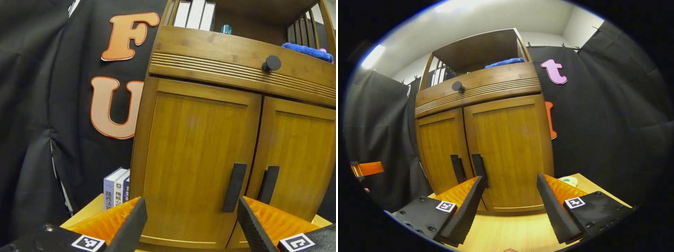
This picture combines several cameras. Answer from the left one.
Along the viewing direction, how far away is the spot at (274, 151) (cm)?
Looks like 39.3 cm.
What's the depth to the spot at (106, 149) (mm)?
915 mm.
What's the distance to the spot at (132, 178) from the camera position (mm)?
Estimated at 427 mm.
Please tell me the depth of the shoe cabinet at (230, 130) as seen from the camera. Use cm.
Somewhere near 40.7 cm.
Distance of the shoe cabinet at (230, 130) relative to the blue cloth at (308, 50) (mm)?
About 381 mm.
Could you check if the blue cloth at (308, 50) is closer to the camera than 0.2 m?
No.
